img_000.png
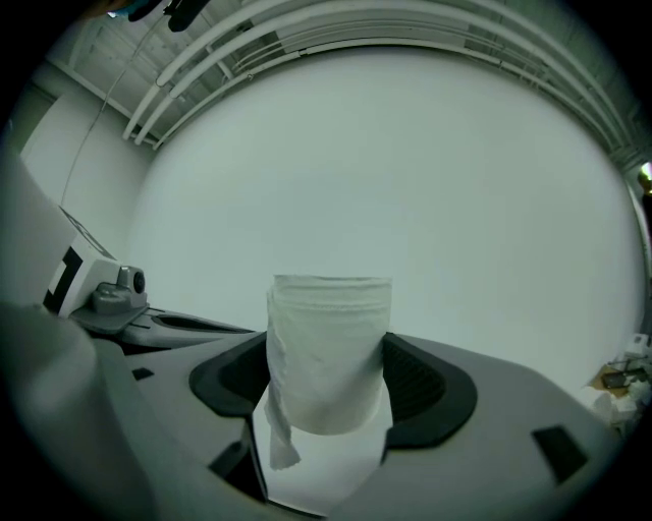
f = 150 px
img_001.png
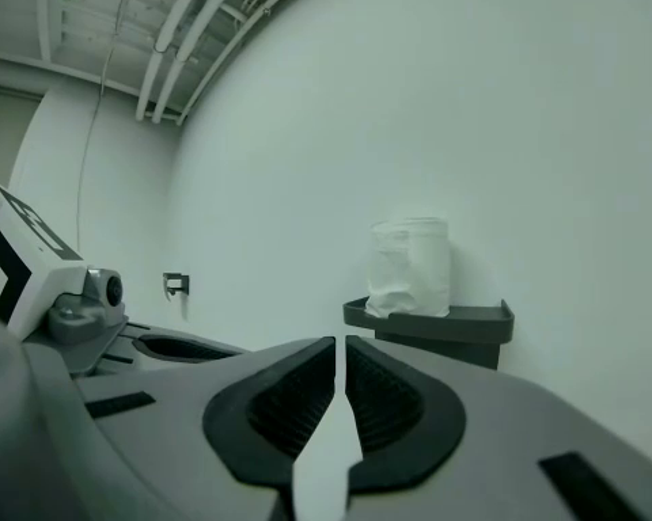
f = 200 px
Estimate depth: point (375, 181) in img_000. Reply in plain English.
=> Point (375, 181) in img_000 sits about 315 mm away.
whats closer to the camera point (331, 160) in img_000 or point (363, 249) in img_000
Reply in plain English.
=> point (363, 249) in img_000
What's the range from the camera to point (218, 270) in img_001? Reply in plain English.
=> About 673 mm.
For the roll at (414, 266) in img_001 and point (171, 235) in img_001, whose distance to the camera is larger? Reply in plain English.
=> Point (171, 235) in img_001, by depth.
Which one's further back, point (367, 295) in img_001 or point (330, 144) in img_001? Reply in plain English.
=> Probably point (330, 144) in img_001.
